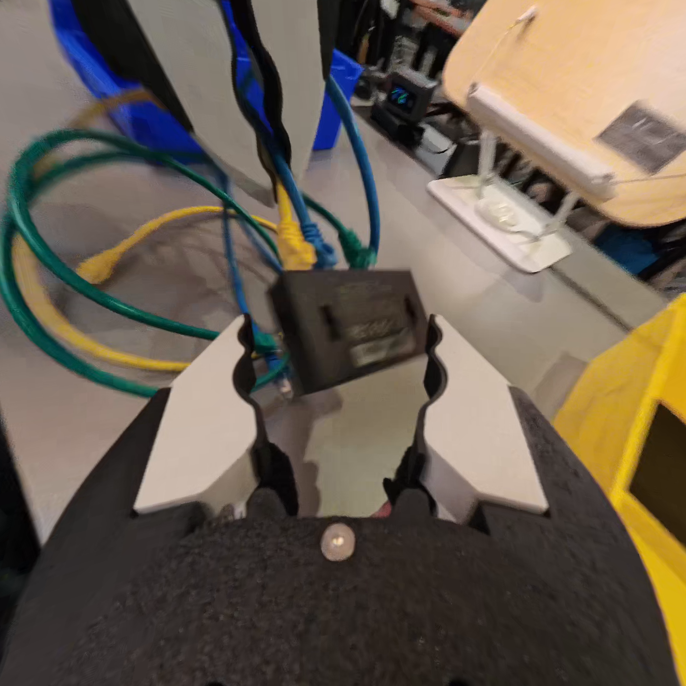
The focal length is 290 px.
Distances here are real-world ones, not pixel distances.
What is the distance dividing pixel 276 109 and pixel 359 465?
20.9cm

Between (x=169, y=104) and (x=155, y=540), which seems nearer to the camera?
(x=155, y=540)

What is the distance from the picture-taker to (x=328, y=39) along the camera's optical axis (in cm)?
11.8

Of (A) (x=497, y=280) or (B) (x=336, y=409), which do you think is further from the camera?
(A) (x=497, y=280)

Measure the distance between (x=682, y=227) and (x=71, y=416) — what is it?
291.2 cm

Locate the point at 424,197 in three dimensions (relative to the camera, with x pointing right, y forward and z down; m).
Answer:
(0.129, 0.454, -0.229)

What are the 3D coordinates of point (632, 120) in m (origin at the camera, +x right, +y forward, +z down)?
(0.294, 0.292, -0.226)

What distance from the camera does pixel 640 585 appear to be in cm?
4.8

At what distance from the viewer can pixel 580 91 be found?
1.026 feet

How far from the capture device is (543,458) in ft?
0.221

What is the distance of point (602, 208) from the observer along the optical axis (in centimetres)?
30.9

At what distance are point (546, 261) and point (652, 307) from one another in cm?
19.5

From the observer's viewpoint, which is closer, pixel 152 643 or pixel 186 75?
pixel 152 643

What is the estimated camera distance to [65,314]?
20.5 centimetres

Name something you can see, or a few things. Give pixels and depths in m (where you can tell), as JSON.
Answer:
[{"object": "blue bin", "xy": [148, 122], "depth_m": 0.283}, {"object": "loose blue plug", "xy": [283, 378]}, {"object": "yellow bin", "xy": [649, 445], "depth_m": 0.216}]

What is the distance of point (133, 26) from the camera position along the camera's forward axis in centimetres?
9.0

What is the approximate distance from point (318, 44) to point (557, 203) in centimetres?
233.4

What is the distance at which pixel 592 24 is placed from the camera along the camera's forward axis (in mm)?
304
